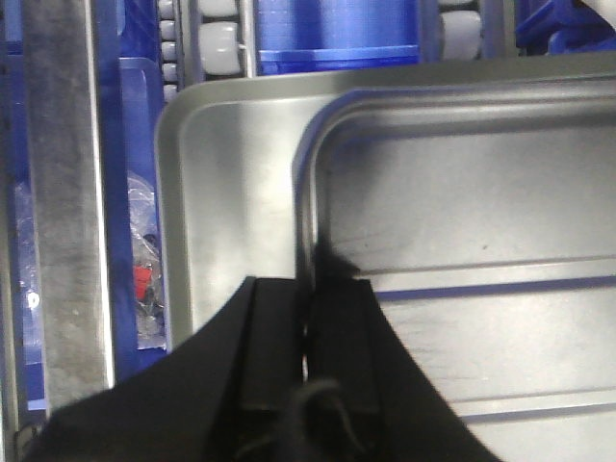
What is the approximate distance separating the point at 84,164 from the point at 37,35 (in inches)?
2.70

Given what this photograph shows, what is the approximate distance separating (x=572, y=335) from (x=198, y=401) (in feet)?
0.426

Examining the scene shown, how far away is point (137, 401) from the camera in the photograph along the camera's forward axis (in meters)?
0.065

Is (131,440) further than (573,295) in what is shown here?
No

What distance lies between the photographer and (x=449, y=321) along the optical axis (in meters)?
0.147

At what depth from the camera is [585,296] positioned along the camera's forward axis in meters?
0.147

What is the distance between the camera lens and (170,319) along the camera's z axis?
9.62 inches

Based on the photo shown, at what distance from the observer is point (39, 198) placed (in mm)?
236

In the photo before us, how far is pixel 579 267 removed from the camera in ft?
0.477

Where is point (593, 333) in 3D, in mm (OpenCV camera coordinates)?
(92, 38, 148)

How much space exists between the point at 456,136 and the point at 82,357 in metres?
0.228

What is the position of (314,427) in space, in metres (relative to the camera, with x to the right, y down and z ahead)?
(0.003, 0.032, 0.070)

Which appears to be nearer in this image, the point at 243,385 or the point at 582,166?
the point at 243,385

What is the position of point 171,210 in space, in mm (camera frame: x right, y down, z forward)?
(-67, 0, 256)

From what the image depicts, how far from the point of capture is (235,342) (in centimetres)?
8.5

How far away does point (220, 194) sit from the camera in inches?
11.08

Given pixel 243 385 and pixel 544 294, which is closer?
pixel 243 385

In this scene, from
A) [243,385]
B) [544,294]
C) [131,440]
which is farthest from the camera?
[544,294]

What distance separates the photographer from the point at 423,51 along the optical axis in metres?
0.288

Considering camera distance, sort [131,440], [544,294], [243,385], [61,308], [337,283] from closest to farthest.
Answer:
[131,440]
[243,385]
[337,283]
[544,294]
[61,308]

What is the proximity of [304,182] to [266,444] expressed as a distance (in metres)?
0.072

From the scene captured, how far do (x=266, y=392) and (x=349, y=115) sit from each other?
0.079 m
